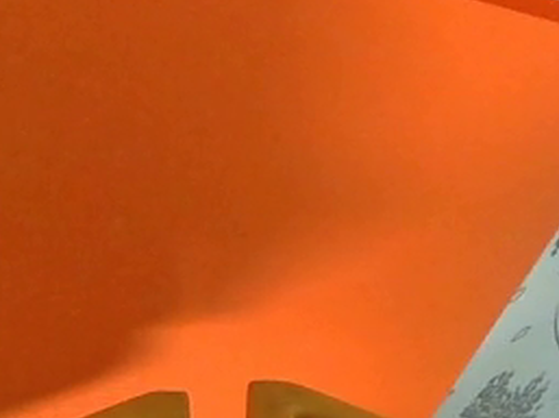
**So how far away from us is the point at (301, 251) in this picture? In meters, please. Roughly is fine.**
0.11 metres

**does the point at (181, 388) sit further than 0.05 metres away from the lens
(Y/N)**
Y

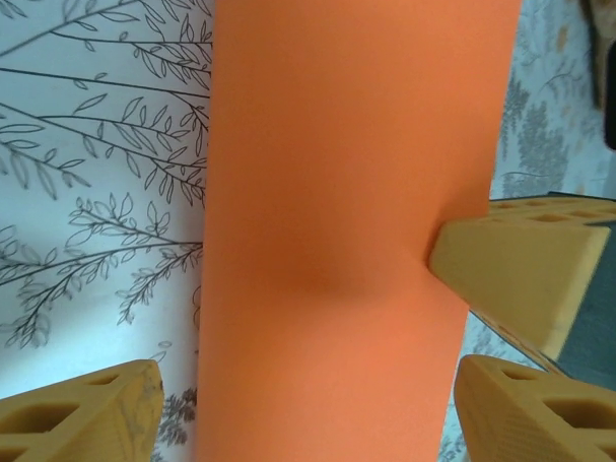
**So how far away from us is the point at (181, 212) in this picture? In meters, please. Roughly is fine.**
0.12 metres

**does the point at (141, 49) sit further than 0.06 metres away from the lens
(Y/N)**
Y

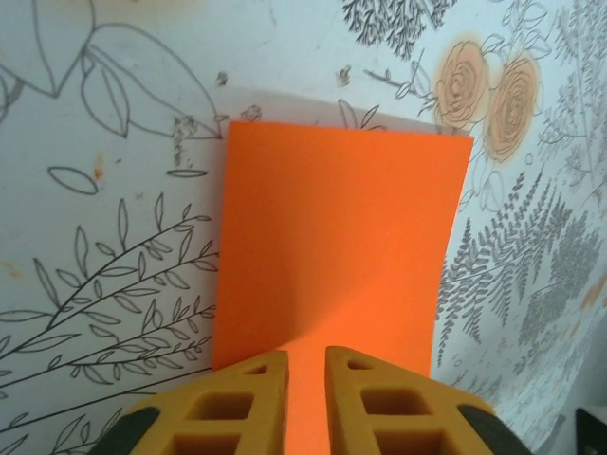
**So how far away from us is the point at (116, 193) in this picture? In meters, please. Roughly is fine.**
0.06 metres

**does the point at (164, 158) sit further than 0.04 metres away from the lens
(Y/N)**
Y

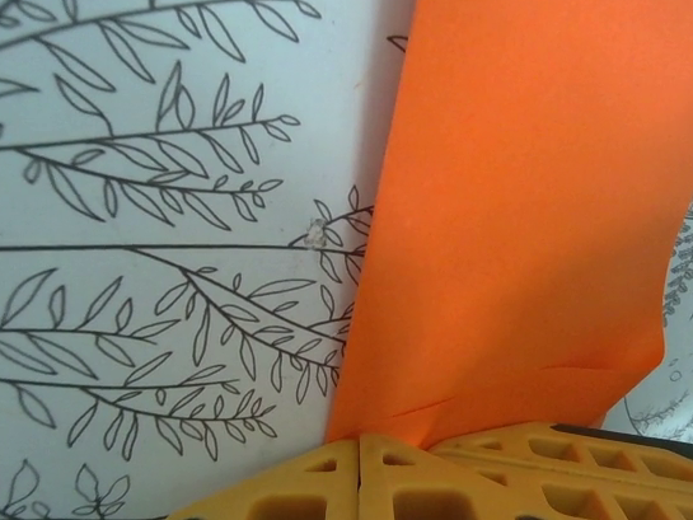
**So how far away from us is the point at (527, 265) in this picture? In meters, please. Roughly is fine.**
0.10 metres

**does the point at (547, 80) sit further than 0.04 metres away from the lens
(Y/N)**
Y

